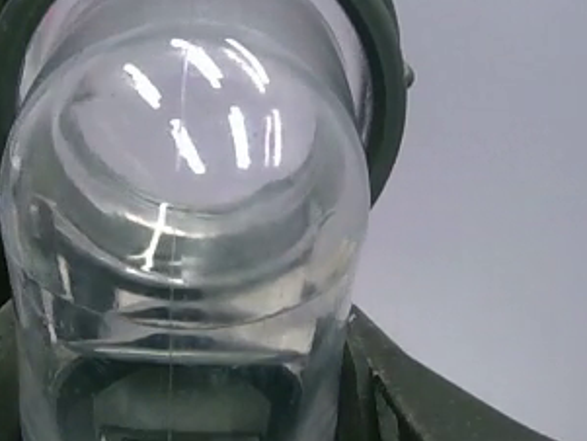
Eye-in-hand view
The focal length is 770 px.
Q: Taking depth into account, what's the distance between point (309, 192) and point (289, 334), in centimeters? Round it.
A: About 2cm
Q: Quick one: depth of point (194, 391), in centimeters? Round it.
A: About 10cm
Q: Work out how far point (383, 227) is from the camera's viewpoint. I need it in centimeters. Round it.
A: About 99cm
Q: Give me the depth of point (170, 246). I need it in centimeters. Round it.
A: About 9cm
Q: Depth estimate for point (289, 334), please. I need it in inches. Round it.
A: About 4in
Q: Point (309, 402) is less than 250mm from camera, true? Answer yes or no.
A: Yes
